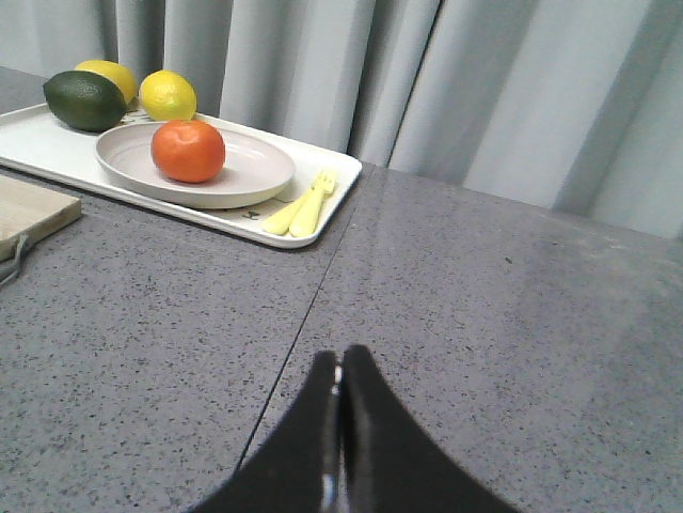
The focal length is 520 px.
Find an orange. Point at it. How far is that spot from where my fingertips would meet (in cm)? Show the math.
Where the fingertips would meet: pixel (347, 387), depth ~ 11.7 cm
Orange: pixel (188, 149), depth ~ 49.5 cm
Ahead = object depth - fingertip depth = 49.5 - 11.7 = 37.8 cm
Right of the fingertips ~ -14.9 cm
Down from the fingertips ~ -12.2 cm
Straight-line distance = sqrt(ahead**2 + right**2 + down**2) = sqrt(37.8**2 + (-14.9)**2 + (-12.2)**2) = 42.4 cm
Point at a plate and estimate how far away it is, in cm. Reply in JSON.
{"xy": [259, 170], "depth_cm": 58.9}
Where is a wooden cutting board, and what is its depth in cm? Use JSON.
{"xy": [36, 211], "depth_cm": 40.5}
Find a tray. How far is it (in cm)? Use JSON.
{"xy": [38, 146], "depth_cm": 54.8}
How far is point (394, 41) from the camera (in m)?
0.632
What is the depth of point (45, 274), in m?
0.364
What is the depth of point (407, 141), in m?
0.682
